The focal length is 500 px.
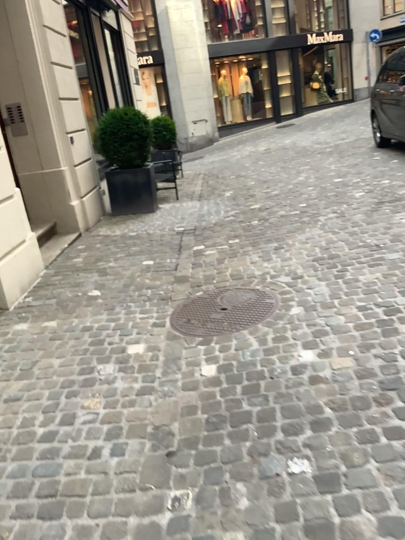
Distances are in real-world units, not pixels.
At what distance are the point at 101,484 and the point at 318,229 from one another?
3.01 m

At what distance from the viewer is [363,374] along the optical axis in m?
2.25

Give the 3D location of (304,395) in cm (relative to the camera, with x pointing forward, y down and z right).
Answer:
(221, 55, 45)

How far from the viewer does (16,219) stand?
3.85 m

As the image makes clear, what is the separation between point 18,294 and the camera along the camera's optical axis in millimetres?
3753

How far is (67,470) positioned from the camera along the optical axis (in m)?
2.03

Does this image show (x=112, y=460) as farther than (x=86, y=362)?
No

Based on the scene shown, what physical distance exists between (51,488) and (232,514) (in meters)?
0.71

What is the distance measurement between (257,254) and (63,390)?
204cm

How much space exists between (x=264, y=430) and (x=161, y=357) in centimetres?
89

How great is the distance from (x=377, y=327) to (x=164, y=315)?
4.47ft

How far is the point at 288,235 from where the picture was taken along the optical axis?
436cm

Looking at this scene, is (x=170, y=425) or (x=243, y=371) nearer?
(x=170, y=425)

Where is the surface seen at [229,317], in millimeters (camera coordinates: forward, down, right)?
(3110, 295, 168)

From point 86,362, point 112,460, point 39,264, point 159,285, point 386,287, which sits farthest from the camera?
point 39,264

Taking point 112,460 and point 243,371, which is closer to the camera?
point 112,460

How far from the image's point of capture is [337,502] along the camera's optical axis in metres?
1.64

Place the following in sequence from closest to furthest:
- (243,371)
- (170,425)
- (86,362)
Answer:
1. (170,425)
2. (243,371)
3. (86,362)

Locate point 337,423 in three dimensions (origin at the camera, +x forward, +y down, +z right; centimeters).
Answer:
(199, 60, 53)

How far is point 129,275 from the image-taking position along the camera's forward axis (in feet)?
13.5

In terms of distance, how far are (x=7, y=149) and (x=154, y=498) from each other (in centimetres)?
299

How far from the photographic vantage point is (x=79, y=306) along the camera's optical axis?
361 centimetres

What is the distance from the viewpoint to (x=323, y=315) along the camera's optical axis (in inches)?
112
